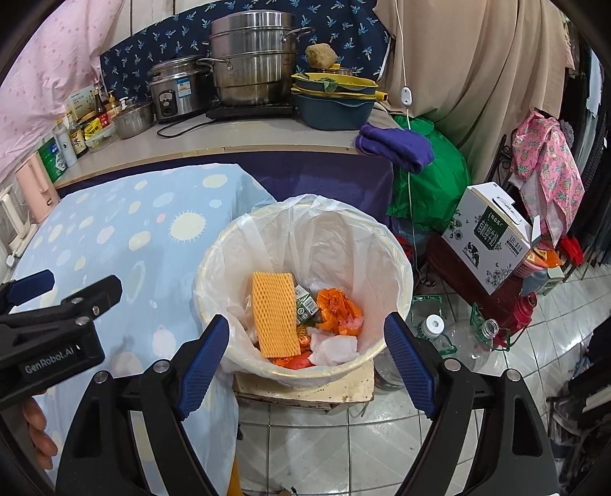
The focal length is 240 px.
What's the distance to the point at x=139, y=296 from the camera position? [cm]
25.8 centimetres
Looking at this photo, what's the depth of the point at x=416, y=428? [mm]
691 millimetres
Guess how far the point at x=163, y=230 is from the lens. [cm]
33.6 centimetres
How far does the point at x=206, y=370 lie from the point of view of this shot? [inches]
3.3 inches
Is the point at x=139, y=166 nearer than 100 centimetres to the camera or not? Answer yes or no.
yes
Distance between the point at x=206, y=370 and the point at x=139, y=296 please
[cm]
25.2 centimetres
